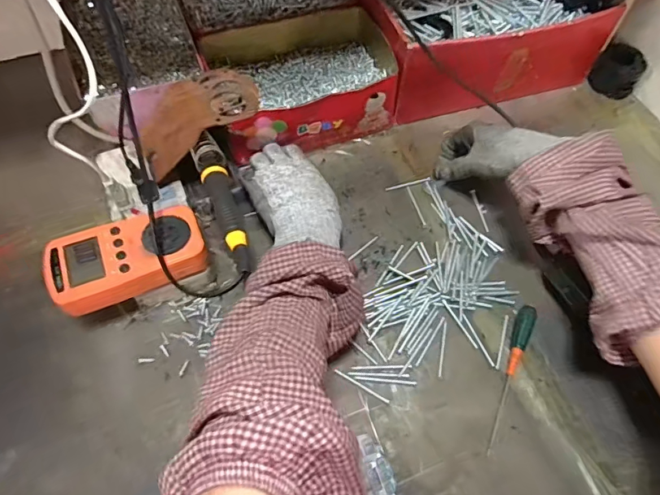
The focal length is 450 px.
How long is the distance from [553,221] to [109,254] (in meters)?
0.399

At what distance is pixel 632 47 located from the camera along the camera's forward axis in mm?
587

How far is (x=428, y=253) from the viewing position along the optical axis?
0.474 m

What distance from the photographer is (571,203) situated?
368mm

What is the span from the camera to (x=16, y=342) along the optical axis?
432 millimetres

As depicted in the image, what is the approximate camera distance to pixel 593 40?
57.5cm

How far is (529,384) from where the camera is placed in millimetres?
411

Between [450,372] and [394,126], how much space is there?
0.322m

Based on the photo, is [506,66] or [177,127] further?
[506,66]

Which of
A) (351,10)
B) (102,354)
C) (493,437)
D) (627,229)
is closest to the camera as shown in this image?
(627,229)

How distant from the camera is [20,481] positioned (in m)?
0.375

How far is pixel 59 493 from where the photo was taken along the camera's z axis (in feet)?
1.197

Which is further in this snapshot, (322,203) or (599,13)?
(599,13)

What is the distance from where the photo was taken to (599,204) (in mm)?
359

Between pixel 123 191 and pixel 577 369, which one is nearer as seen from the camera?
pixel 577 369

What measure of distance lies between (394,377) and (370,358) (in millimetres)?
28

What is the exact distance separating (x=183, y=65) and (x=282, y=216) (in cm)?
24.8

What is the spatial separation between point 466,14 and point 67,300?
20.49 inches

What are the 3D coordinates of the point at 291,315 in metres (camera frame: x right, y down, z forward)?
(-0.026, 0.048, 0.323)

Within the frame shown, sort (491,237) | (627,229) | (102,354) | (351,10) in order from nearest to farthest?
(627,229) → (102,354) → (491,237) → (351,10)

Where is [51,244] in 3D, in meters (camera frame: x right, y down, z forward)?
(-0.242, -0.002, 0.403)

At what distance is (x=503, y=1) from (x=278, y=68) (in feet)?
0.956

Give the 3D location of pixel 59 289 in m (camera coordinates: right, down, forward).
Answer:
(-0.224, 0.035, 0.384)
